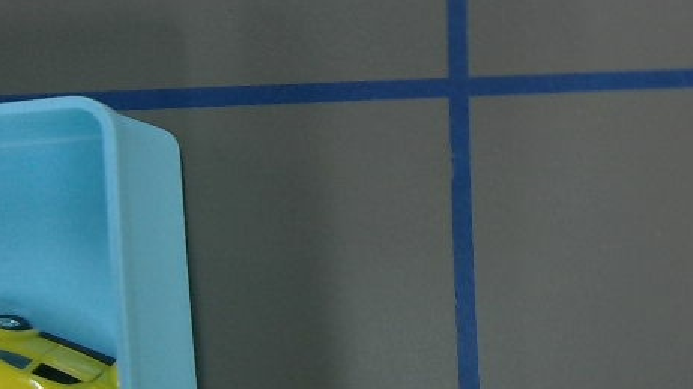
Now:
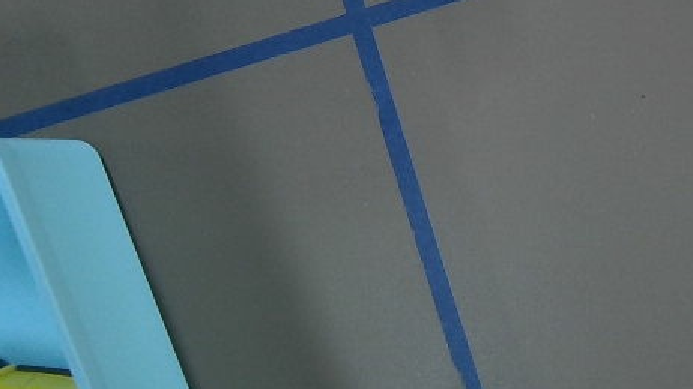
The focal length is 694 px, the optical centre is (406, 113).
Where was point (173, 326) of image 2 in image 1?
[199, 334]
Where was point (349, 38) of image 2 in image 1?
[445, 101]
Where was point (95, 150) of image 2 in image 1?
[177, 144]
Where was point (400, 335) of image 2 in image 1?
out of view
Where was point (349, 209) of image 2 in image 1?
[400, 265]
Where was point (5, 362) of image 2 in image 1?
[30, 325]
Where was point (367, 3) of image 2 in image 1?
[470, 73]
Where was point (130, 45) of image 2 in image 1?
[238, 54]
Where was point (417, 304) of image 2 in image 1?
[441, 378]
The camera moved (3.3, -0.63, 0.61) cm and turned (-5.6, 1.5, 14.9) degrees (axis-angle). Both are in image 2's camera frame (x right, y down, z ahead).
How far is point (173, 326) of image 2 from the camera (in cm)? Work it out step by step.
In image 1: (199, 334)
Lens distortion: small
With the camera's turn undone = (199, 334) rotated by (5.6, -1.5, -14.9) degrees = (240, 310)
Disparity in x = 240 - 173 = 67 px
Pixels from centre = 240 - 406 = -166 px
Depth = (focal length · move right - pixels from centre · move ahead) / disparity = (694 · 3.3 - (-166) · 0.61) / 67 = (2290.2 - (-101.26)) / 67 = 2391.46 / 67 = 35.7 cm
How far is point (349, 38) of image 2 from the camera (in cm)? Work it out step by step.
In image 1: (445, 101)
Lens distortion: small
With the camera's turn undone = (445, 101) rotated by (5.6, -1.5, -14.9) degrees = (414, 26)
Disparity in x = 414 - 349 = 65 px
Pixels from centre = 414 - 406 = 8 px
Depth = (focal length · move right - pixels from centre · move ahead) / disparity = (694 · 3.3 - 8 · 0.61) / 65 = (2290.2 - 4.88) / 65 = 2285.32 / 65 = 35.2 cm
